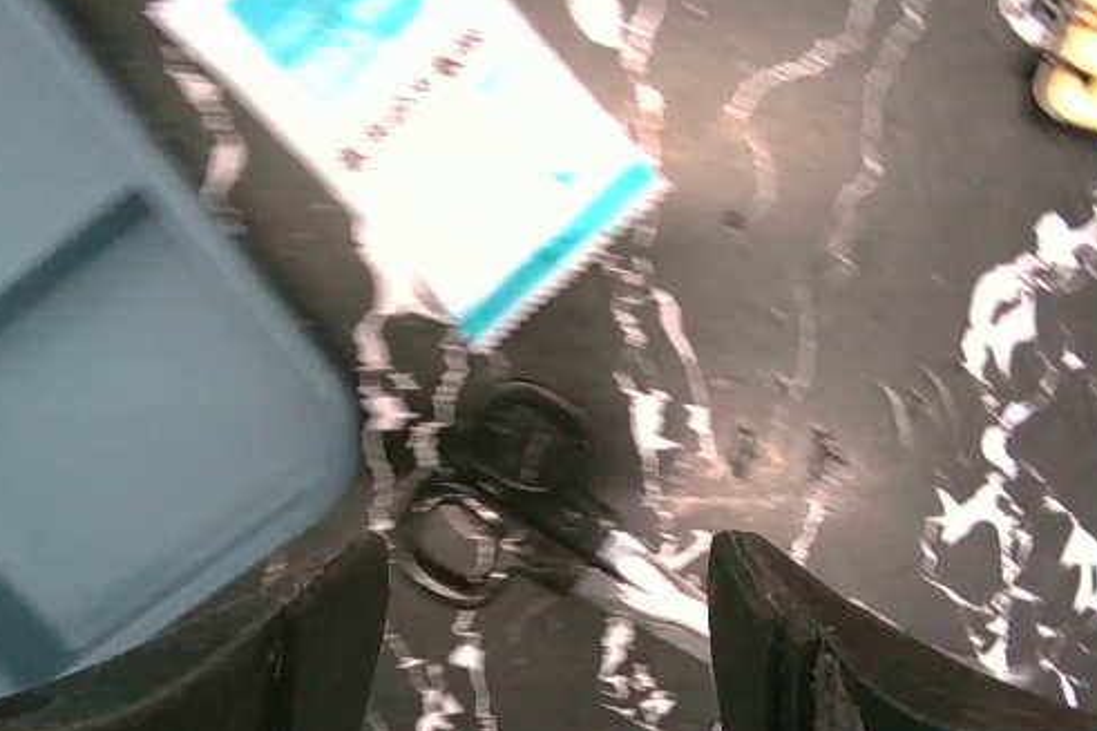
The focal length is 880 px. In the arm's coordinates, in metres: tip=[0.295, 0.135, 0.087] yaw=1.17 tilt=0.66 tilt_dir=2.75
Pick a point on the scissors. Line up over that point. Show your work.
Scissors: at (514, 472)
Going straight down, the gripper lands at: (556, 451)
Offset right in the picture ≈ -0.011 m
Offset up in the picture ≈ -0.006 m
Picture right, in the arm's axes = (cos(yaw), sin(yaw)) = (cos(1.17), sin(1.17)) = (0.390, 0.921)
Picture up, in the arm's axes = (-sin(yaw), cos(yaw)) = (-0.921, 0.390)
Move = offset right * picture right + offset up * picture up = -0.011 * (0.390, 0.921) + (-0.006) * (-0.921, 0.390) = (0.001, -0.012) m
Goal = tip + move = (0.295, 0.135) + (0.001, -0.012) = (0.296, 0.123) m
Length of the move = sqrt(0.001^2 + (-0.012)^2) = 0.012 m
Lined up already (within 0.02 m)? 0.012 < 0.02, so yes
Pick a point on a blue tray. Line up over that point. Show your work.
Blue tray: at (112, 423)
Going straight down, the gripper lands at: (556, 451)
Offset right in the picture ≈ -0.109 m
Offset up in the picture ≈ 0.008 m
Picture right, in the arm's axes = (cos(yaw), sin(yaw)) = (cos(1.17), sin(1.17)) = (0.390, 0.921)
Picture up, in the arm's axes = (-sin(yaw), cos(yaw)) = (-0.921, 0.390)
Move = offset right * picture right + offset up * picture up = -0.109 * (0.390, 0.921) + 0.008 * (-0.921, 0.390) = (-0.050, -0.097) m
Goal = tip + move = (0.295, 0.135) + (-0.050, -0.097) = (0.245, 0.038) m
Length of the move = sqrt((-0.050)^2 + (-0.097)^2) = 0.109 m
Lined up already (within 0.02 m)? 0.109 >= 0.02, so no
